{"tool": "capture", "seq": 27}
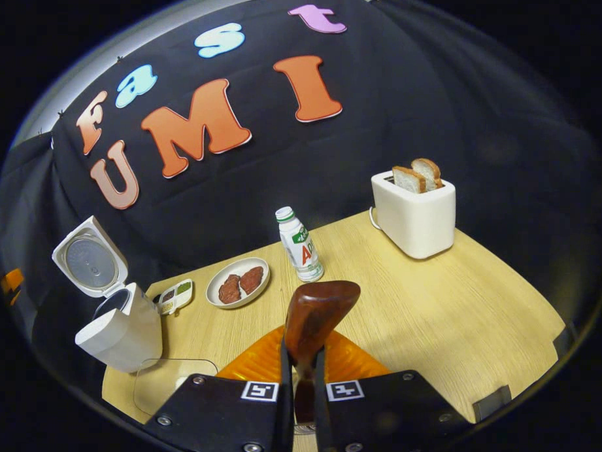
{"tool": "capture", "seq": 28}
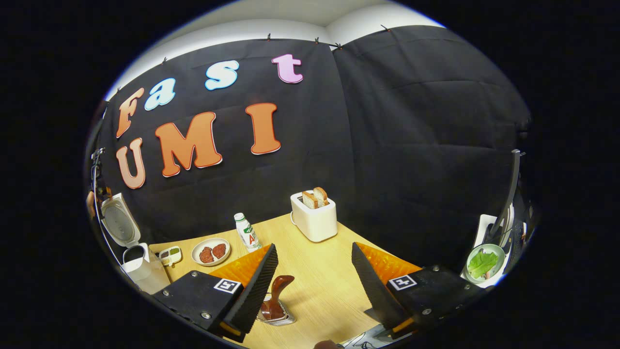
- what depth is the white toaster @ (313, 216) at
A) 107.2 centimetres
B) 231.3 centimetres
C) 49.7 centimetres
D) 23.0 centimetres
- C) 49.7 centimetres
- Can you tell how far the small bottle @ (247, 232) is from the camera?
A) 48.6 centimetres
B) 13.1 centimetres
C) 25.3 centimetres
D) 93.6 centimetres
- A) 48.6 centimetres
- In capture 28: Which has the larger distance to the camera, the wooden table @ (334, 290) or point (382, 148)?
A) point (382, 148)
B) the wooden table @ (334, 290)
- A) point (382, 148)
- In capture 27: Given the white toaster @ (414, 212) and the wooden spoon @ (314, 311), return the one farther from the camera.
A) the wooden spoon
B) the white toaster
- B) the white toaster
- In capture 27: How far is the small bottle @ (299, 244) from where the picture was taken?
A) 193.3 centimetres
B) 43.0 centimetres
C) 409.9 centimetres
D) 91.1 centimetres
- B) 43.0 centimetres
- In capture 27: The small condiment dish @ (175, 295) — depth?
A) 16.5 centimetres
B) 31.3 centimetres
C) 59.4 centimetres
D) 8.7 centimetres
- C) 59.4 centimetres
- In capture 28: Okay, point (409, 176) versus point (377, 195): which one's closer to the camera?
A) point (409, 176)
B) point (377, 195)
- A) point (409, 176)
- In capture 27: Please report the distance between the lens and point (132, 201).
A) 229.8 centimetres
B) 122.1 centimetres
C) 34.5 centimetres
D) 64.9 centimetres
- D) 64.9 centimetres
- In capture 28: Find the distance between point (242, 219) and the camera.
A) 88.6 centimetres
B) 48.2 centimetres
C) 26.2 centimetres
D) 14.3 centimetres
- B) 48.2 centimetres
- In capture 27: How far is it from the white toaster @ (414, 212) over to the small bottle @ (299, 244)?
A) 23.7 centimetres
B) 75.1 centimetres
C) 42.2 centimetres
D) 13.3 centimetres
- A) 23.7 centimetres
